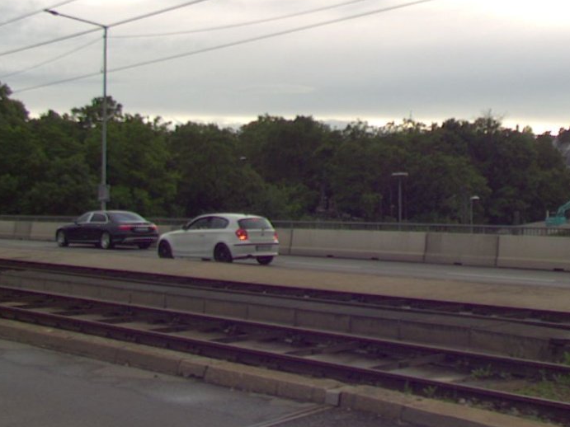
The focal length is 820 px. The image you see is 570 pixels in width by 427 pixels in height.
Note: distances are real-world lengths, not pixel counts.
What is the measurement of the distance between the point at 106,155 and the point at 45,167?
685cm

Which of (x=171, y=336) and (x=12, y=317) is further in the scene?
(x=12, y=317)

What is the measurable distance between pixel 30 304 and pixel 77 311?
796mm

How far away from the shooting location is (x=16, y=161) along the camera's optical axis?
7639 centimetres

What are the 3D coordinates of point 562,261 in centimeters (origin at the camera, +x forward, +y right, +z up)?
(2174, 753, -127)

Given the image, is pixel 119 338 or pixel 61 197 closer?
pixel 119 338

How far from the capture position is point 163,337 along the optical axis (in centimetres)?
1194

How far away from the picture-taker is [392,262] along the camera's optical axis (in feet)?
85.3

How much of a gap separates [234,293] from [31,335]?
5.93 meters

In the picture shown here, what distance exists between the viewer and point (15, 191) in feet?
250

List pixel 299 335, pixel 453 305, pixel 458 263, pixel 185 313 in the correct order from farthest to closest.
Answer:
pixel 458 263 > pixel 453 305 > pixel 185 313 > pixel 299 335

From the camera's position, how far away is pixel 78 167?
76.4m

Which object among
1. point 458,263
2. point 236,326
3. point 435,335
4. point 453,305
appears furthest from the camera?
point 458,263

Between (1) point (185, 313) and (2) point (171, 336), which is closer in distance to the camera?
(2) point (171, 336)

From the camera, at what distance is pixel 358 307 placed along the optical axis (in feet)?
47.4

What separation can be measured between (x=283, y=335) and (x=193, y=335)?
4.00 ft

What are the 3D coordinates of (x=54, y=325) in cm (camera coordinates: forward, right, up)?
(1333, -356, -170)

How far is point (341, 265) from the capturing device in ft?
90.5

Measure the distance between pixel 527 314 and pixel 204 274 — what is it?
10005mm

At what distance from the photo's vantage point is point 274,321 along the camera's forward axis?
1151 centimetres

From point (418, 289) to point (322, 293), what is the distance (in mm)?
2916

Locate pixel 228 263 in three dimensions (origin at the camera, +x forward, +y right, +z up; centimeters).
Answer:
(2257, -149, -130)

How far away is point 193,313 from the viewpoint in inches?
506
